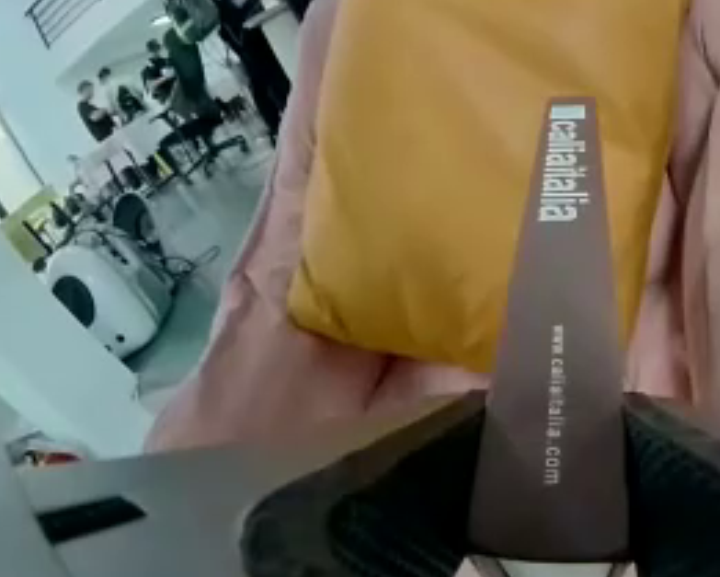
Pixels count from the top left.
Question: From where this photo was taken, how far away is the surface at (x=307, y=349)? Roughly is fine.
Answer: 19 inches

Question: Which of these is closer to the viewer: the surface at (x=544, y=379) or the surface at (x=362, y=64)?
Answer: the surface at (x=544, y=379)

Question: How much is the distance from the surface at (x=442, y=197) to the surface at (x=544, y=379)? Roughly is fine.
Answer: 11 inches

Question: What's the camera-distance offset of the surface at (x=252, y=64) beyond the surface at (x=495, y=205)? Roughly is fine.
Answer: 80 inches

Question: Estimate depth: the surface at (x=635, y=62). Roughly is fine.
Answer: 10 inches

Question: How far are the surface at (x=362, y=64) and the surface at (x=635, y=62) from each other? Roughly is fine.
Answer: 10 inches

